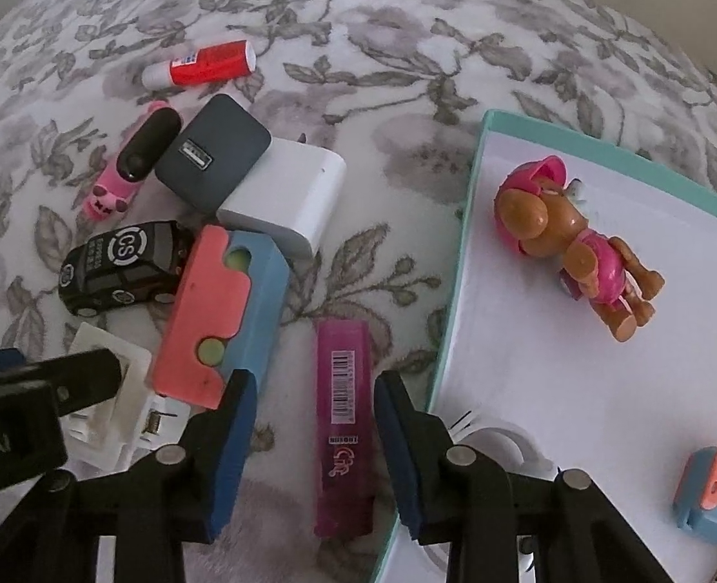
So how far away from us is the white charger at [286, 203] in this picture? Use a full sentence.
The distance between the lens and the white charger at [286, 203] is 14.5 centimeters.
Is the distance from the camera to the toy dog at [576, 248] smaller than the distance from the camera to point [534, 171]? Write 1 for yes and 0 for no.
1
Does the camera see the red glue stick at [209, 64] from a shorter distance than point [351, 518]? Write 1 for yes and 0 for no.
0
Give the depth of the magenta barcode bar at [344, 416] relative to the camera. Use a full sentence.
The magenta barcode bar at [344, 416] has a depth from the camera of 13.3 centimeters.
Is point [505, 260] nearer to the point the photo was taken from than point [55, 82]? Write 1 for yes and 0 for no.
1
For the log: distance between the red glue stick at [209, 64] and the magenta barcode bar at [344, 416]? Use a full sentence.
The vector from the red glue stick at [209, 64] to the magenta barcode bar at [344, 416] has a length of 20.6 centimeters.
